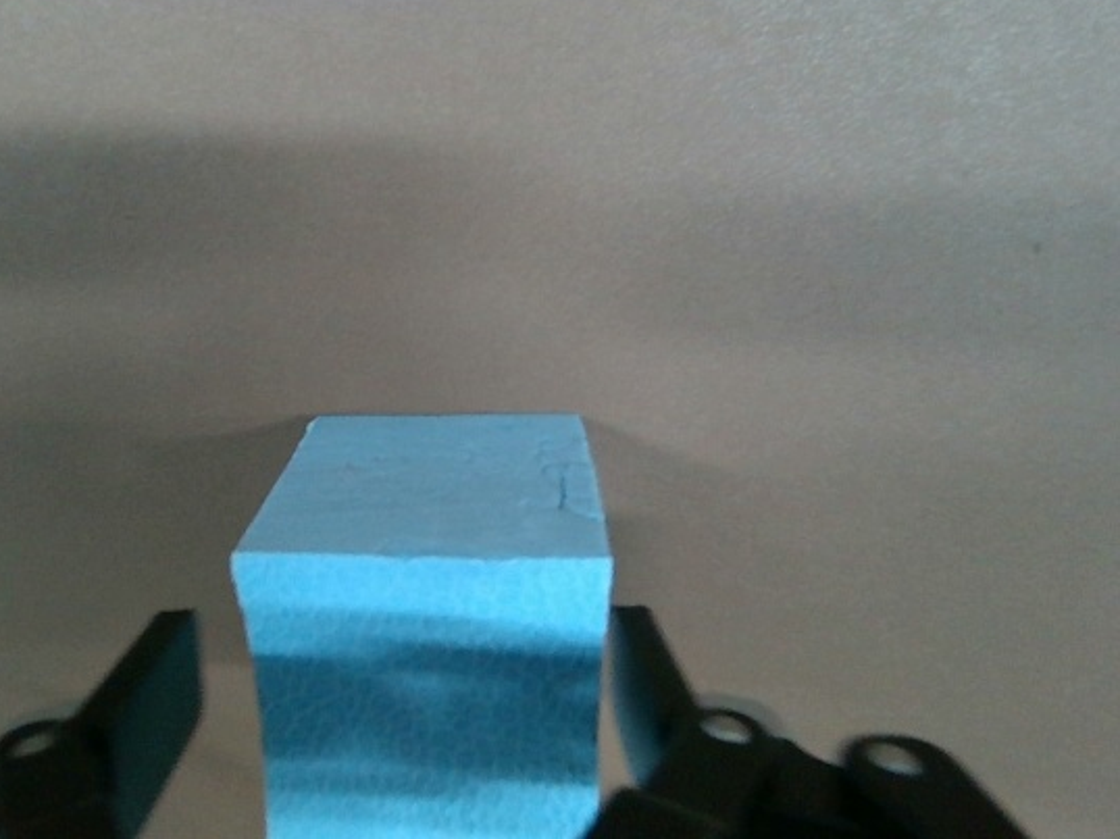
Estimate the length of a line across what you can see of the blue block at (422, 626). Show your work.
Real size ≈ 5.5 cm
Edges: (246, 626), (604, 626)
Size in pixels = 604 - 246 = 358 px
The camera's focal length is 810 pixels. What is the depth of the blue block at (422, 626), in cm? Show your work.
Distance = focal length · real size / size in pixels = 810 · 5.5 / 358 = 12.4 cm
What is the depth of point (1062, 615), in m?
0.174
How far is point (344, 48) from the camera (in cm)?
15.6
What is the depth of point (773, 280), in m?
0.161
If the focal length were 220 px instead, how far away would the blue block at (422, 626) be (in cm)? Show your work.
Distance = focal length · real size / size in pixels = 220 · 5.5 / 358 = 3.4 cm
